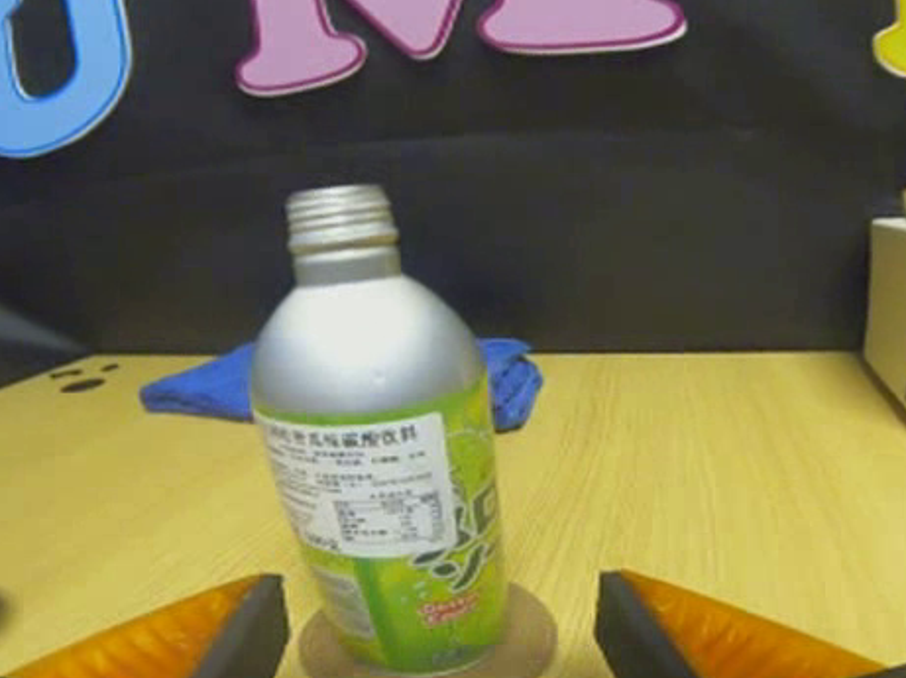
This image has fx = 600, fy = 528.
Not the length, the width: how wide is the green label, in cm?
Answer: 5.7 centimeters.
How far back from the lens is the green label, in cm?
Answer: 14.8 centimeters.
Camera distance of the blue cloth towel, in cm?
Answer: 49.7 centimeters.
